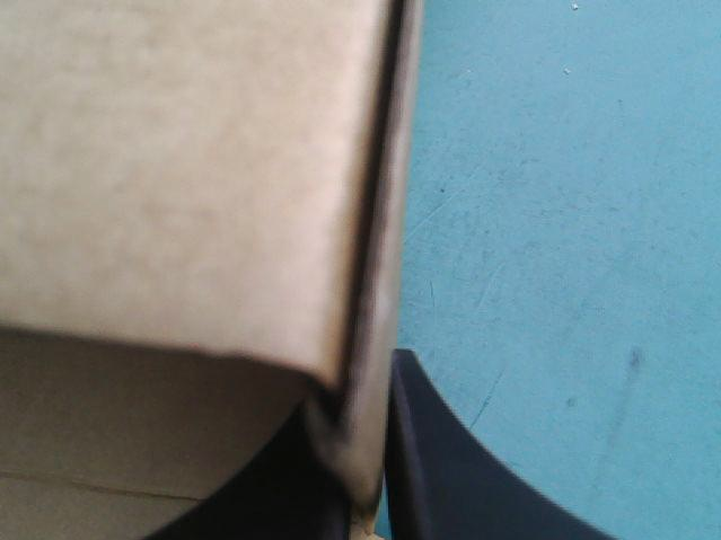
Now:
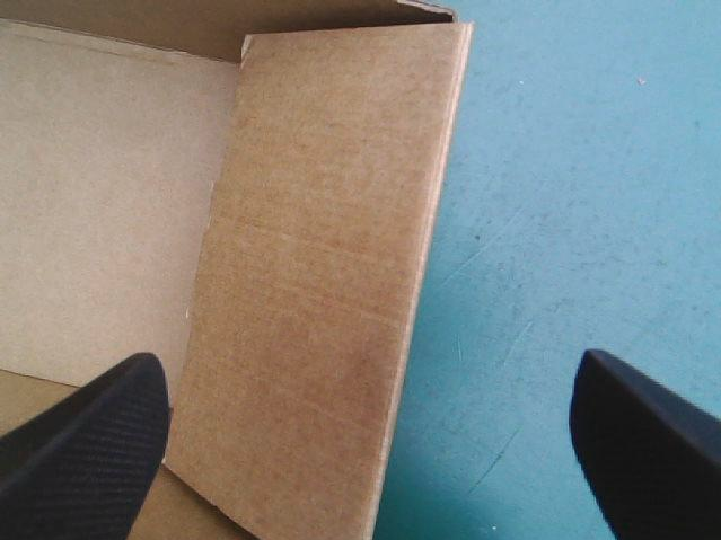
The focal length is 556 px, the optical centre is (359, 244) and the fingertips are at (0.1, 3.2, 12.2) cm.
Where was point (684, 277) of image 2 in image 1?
[637, 221]
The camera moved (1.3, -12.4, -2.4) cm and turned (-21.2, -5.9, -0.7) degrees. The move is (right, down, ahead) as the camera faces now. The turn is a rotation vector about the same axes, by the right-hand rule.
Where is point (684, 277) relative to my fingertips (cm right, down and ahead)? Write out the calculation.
Same point in image 1: (637, 221)
Lens distortion: small
Without the rotation = (637, 221) rotated by (21.2, 5.9, 0.7) degrees = (745, -3)
Shift in y = -3 − 277 = -280 px
Pixels from centre = -3 − 244 = -247 px
Depth = (focal length × move down − pixels from centre × move ahead) / shift = (556 × (-12.4) − (-247) × (-2.4)) / (-280) = (-6894.4 − 592.8) / (-280) = -7487.2 / (-280) = 26.7 cm
Right of the camera ≈ 15.4 cm
Down from the camera ≈ 1.6 cm
Offset = (right, down, depth) − fingertips = (15.4, 1.6, 26.7) − (0.1, 3.2, 12.2) = (15.3, -1.6, 14.5) cm
Between the fingers? no
